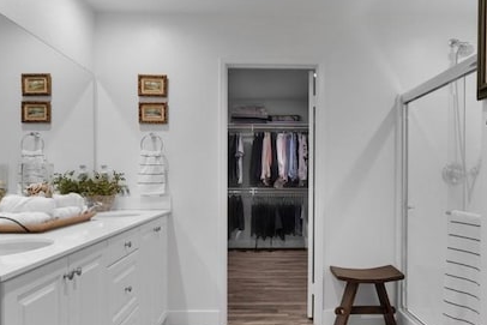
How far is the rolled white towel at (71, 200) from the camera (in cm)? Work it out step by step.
Opposite edges: (53, 198), (85, 200)
Physical size ≈ 19.7 cm
Size in pixels = √((85 − 53)² + (200 − 198)²) = 32 px
Focal length ≈ 370 px
Depth = focal length × physical size ÷ size in pixels = 370 × 19.7 ÷ 32 = 227.8 cm
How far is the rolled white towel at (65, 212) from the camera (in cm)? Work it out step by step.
Opposite edges: (51, 214), (83, 210)
Physical size ≈ 17.4 cm
Size in pixels = √((83 − 51)² + (214 − 210)²) = 32 px
Depth = focal length × physical size ÷ size in pixels = 370 × 17.4 ÷ 32 = 201.2 cm
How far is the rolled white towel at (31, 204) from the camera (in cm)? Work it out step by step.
Opposite edges: (0, 204), (56, 204)
Physical size ≈ 28.1 cm
Size in pixels = 56 − 0 = 56 px
Depth = focal length × physical size ÷ size in pixels = 370 × 28.1 ÷ 56 = 185.7 cm
